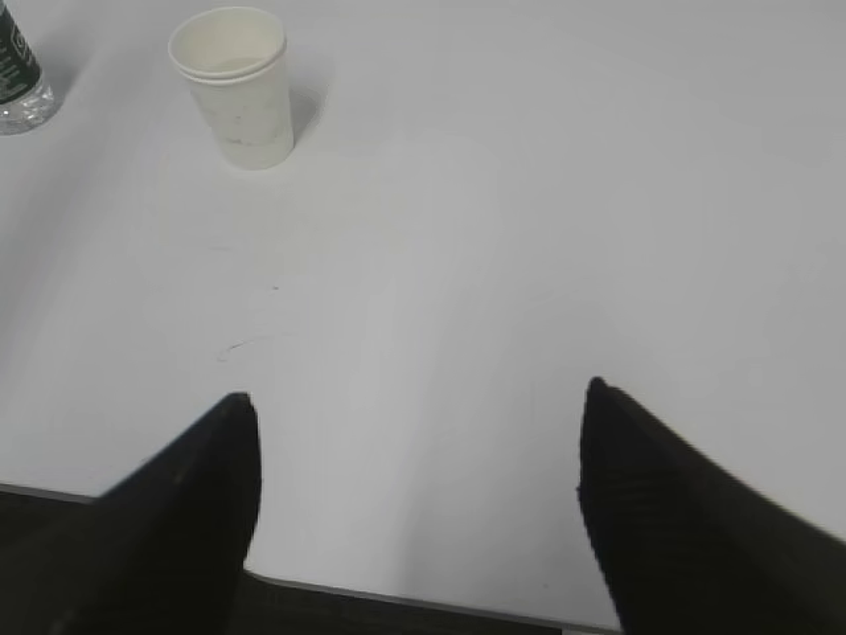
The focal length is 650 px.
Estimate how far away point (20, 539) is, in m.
0.318
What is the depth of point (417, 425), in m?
0.349
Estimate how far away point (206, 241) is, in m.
0.418
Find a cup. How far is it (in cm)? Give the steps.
Location: (241, 90)
Endpoints: (198, 110), (286, 61)
Apparent span = √((286 - 198)² + (110 - 61)²) = 101 px
True span ≈ 6.3 cm
Depth = focal length · true span / apparent span = 650 · 6.3 / 101 = 40.5 cm
